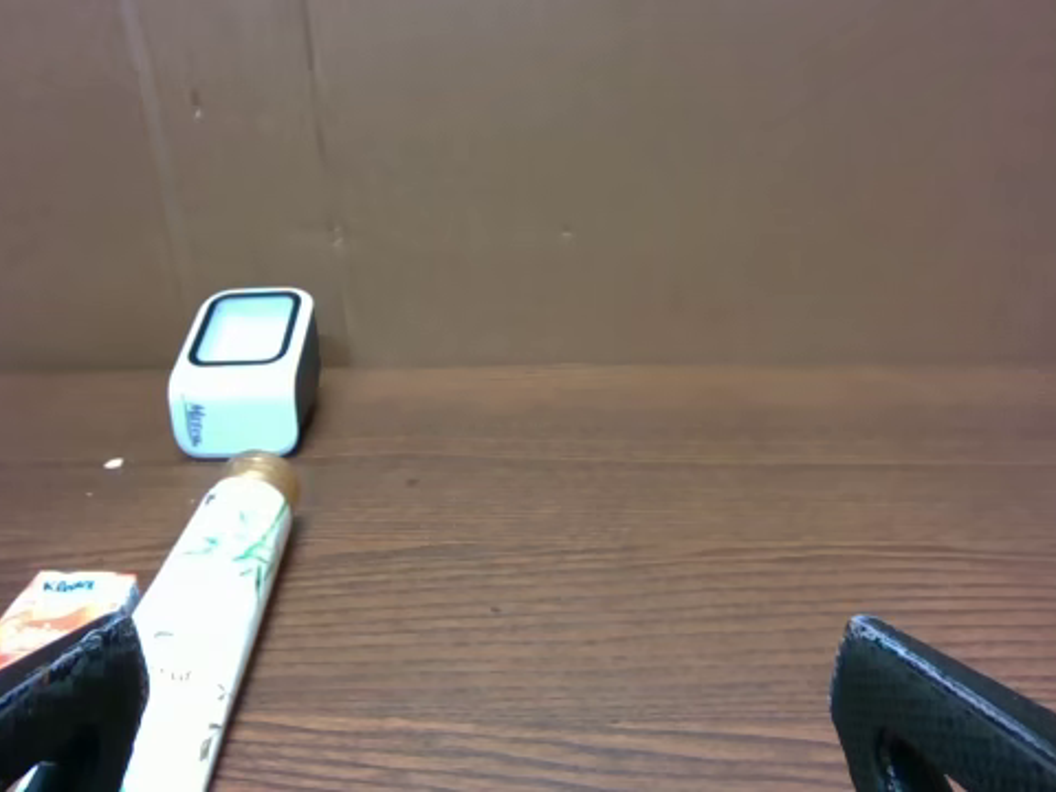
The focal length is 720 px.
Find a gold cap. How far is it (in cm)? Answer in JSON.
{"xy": [262, 465], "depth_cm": 41.9}
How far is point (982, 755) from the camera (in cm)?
6.7
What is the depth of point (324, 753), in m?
0.292
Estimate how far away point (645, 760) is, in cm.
28.3
